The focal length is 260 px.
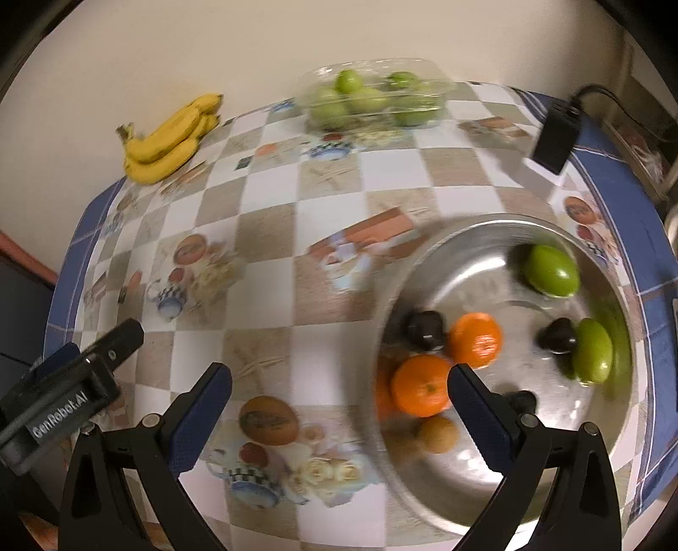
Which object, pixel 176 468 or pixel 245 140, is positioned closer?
pixel 176 468

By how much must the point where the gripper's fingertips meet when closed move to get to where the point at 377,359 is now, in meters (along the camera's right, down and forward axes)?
(0.023, 0.004, 0.022)

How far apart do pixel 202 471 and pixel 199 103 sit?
50.4 centimetres

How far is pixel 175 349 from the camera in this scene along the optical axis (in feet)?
0.718

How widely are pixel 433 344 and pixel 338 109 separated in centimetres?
26.7

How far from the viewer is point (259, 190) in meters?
0.264

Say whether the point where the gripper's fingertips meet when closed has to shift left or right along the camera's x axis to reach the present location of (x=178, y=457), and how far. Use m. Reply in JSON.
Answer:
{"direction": "left", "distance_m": 0.049}

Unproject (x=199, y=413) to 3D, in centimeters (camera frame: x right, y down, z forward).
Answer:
(-4.8, 4.3, 7.5)

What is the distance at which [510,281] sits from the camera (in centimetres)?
17.8

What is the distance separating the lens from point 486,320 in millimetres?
146

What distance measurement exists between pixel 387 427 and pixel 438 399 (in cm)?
3.5

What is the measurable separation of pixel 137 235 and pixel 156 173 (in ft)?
0.390

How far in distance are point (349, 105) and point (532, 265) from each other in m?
0.248

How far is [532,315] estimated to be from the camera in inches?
6.49

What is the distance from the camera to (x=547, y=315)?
0.161 m

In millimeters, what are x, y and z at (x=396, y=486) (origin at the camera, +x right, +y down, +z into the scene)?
(34, 114, 118)

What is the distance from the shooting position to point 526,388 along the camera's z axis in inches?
5.80

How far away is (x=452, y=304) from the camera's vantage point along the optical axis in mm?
182

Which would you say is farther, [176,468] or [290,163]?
[290,163]

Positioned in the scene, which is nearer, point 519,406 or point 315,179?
point 519,406

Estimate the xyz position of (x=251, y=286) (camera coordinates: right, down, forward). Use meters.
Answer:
(-0.077, -0.005, 0.223)

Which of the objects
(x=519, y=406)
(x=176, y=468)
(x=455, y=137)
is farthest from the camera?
(x=455, y=137)

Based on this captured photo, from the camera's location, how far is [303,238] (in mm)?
229

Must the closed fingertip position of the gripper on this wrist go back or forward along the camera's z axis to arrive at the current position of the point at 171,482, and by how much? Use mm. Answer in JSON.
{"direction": "back", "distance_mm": 90}

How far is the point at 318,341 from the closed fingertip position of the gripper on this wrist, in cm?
6.7

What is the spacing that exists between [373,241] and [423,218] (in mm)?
50

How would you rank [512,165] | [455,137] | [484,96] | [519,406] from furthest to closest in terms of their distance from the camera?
[484,96] > [455,137] > [512,165] > [519,406]
